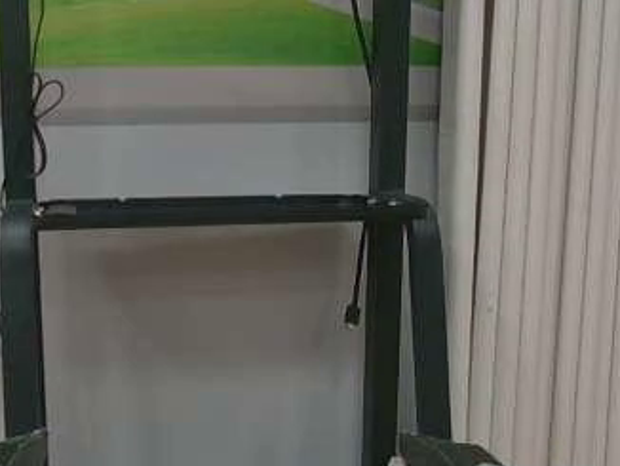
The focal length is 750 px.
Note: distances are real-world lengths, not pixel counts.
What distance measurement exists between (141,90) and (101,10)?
5.06 inches

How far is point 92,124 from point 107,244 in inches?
7.21

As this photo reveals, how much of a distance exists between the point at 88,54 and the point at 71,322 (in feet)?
1.342

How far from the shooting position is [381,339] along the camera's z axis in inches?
44.62

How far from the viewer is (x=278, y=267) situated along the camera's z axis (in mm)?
1198

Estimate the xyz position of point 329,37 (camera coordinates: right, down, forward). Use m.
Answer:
(0.027, -0.299, 1.176)

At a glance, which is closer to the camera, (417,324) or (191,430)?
(417,324)

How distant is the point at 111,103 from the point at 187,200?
0.238 meters

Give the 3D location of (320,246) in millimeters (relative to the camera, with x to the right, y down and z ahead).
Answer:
(14, 22, 1214)

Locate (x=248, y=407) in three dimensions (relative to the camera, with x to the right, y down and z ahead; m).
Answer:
(-0.102, 0.288, 1.213)

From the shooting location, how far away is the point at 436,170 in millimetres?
1220

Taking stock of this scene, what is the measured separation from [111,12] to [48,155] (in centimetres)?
23.0

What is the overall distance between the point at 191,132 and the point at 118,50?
162 millimetres

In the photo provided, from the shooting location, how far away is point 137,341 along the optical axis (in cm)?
115.0

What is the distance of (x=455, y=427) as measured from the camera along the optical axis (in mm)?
1144

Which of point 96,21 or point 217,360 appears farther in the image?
point 217,360

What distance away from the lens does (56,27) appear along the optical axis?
106.5 cm

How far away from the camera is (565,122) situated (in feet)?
3.731

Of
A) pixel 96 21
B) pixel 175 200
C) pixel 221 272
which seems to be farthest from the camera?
pixel 221 272

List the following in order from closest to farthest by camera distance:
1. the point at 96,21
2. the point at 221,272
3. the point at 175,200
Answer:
the point at 175,200 → the point at 96,21 → the point at 221,272

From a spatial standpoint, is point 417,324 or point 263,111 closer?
point 417,324

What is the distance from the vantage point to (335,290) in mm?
1229

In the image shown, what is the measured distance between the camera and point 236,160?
1.161 m
